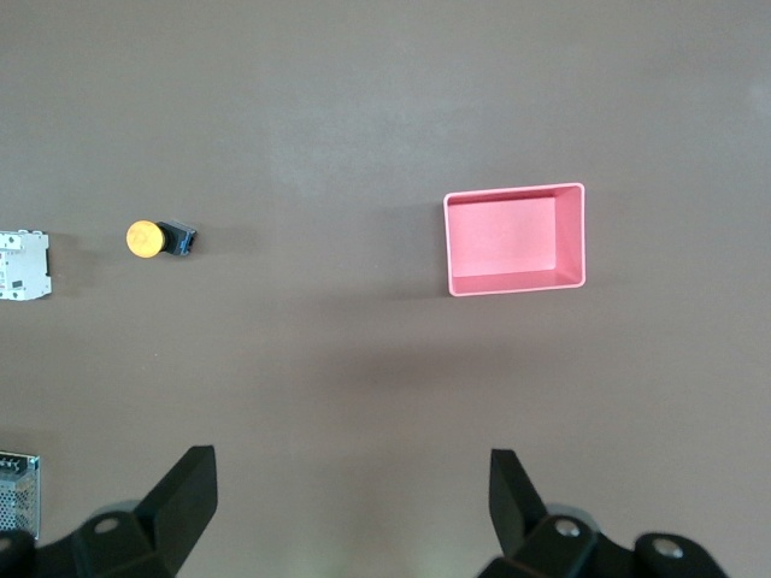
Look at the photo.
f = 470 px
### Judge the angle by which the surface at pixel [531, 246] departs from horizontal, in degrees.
1

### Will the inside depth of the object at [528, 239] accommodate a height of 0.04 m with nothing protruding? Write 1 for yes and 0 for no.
1

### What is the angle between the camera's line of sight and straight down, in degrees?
10

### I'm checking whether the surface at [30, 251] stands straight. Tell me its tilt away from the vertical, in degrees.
3

